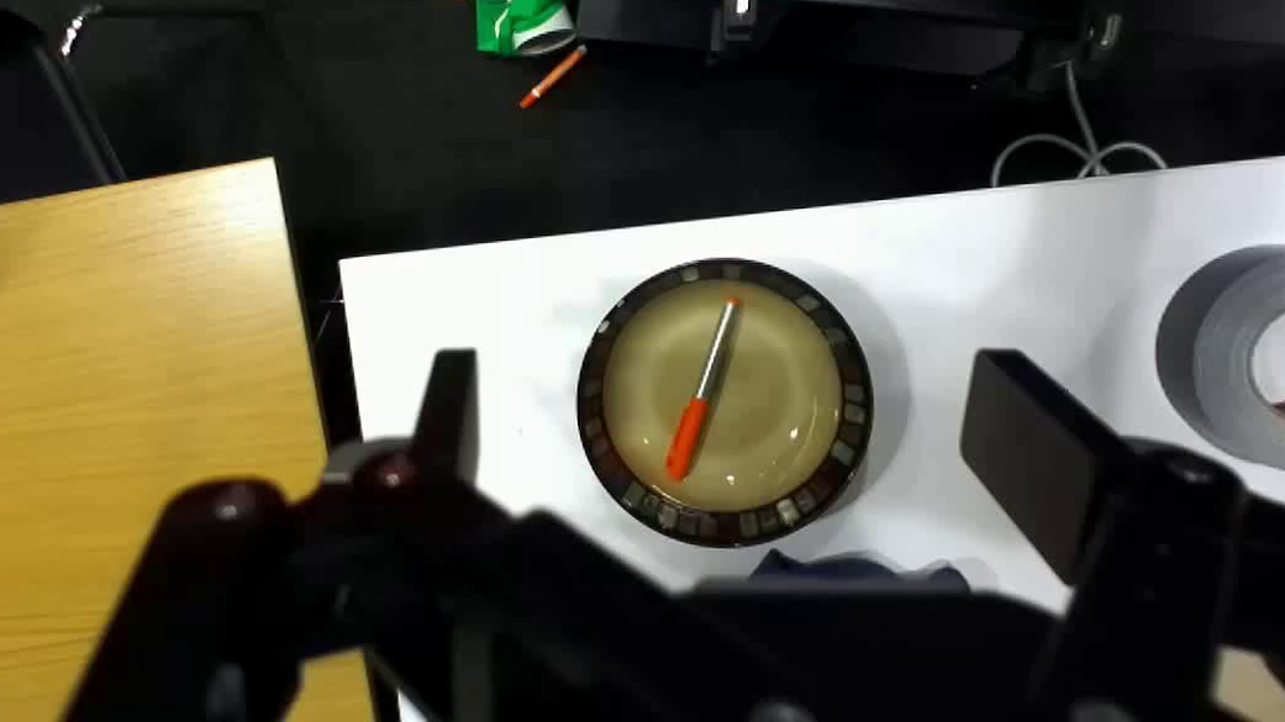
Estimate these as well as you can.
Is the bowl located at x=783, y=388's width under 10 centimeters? no
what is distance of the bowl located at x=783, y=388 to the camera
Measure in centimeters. 66.0 centimeters
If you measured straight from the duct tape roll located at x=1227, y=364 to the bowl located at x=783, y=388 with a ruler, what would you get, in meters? 0.277 meters
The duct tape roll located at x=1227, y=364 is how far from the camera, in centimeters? 58.2 centimeters
